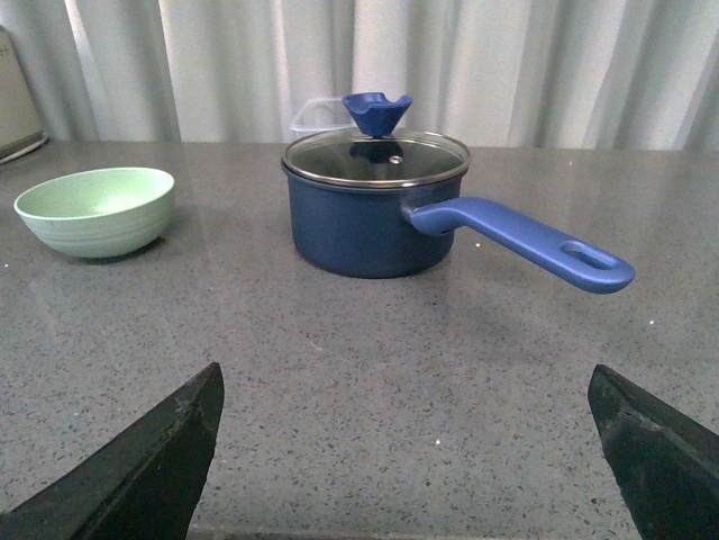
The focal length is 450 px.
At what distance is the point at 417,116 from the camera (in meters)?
0.765

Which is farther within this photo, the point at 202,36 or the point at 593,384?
the point at 202,36

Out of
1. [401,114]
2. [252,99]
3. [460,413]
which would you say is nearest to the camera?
[460,413]

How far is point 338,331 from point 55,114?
775mm

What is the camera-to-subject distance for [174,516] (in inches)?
3.14

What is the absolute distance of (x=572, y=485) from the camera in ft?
0.734

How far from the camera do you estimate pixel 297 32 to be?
2.263 feet

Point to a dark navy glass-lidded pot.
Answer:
(365,225)

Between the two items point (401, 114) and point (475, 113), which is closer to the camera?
point (401, 114)

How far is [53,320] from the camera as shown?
34.2 centimetres

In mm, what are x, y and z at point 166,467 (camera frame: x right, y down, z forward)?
(-33, 33, 76)

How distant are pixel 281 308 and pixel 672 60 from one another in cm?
76.0

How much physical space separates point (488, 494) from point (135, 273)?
0.339m

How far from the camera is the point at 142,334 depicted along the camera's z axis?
1.072 ft

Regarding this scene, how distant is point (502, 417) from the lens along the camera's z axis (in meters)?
0.260

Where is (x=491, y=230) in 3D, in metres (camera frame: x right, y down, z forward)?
(0.078, -0.027, 0.265)

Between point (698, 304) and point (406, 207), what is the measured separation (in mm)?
253

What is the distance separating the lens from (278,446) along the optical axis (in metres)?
0.244
